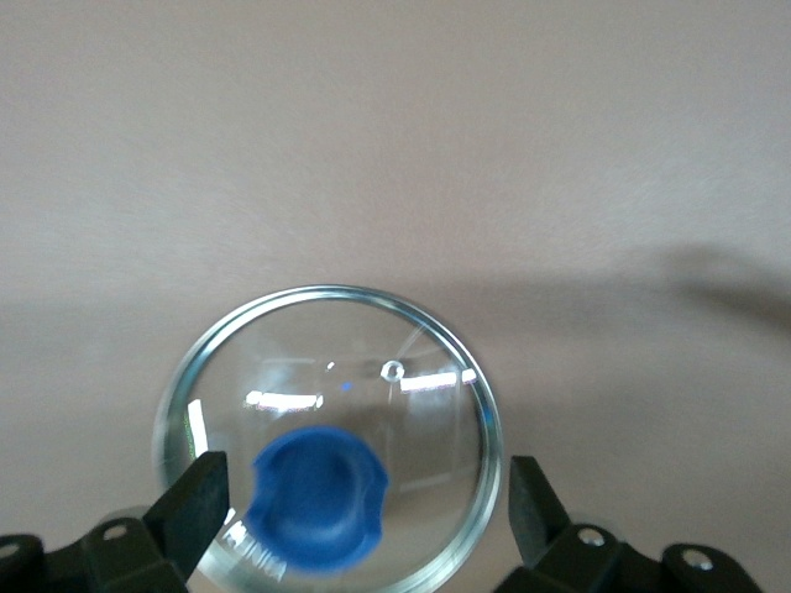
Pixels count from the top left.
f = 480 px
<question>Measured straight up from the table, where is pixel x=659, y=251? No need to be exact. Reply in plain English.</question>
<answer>It's 0 cm up.</answer>
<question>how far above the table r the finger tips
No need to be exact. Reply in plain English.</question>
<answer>The tips are 8 cm up.</answer>
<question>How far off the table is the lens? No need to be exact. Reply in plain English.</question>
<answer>It's 24 cm up.</answer>
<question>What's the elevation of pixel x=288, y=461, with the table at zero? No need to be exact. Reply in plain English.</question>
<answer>It's 5 cm up.</answer>
